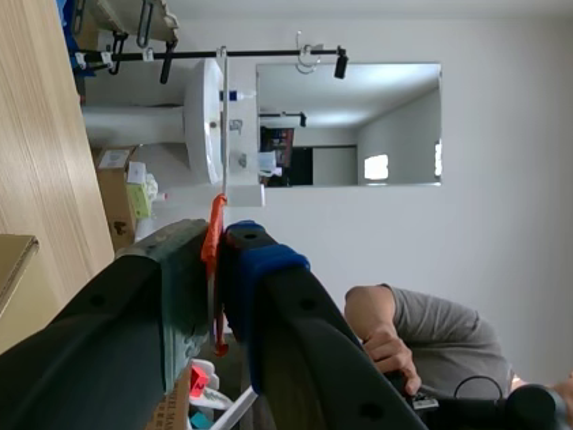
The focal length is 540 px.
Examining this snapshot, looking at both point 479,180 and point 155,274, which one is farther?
point 479,180

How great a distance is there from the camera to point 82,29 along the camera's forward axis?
80.42 inches

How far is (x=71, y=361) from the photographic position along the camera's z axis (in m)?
0.071

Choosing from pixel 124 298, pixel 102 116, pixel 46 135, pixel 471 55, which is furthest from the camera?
pixel 471 55

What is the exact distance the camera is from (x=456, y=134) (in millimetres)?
2635

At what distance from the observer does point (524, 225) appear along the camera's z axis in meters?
2.669

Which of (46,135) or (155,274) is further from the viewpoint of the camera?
(46,135)

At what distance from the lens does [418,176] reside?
271.0cm

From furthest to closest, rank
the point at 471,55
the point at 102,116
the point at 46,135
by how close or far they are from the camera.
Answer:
the point at 471,55
the point at 102,116
the point at 46,135

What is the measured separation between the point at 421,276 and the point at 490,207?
48.4 centimetres

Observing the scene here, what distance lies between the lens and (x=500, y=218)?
2.668 meters

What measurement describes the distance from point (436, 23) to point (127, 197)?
1.669 metres

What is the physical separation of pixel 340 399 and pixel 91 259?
1.775 feet

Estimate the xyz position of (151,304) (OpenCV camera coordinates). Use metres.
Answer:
(-0.024, 0.016, 0.092)

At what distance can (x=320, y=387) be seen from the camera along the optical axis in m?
0.070

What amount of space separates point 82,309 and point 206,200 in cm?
239.3

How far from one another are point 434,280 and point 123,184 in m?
1.583

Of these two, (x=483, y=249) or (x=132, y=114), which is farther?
(x=483, y=249)

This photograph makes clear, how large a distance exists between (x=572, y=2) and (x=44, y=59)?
2.584m

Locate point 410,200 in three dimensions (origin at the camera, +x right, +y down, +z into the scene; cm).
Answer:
(61.2, -7.0, 266.3)

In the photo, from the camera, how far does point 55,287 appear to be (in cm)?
45.6

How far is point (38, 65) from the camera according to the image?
1.408 ft

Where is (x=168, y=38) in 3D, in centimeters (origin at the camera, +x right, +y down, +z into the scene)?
(-50.6, -75.3, 225.8)
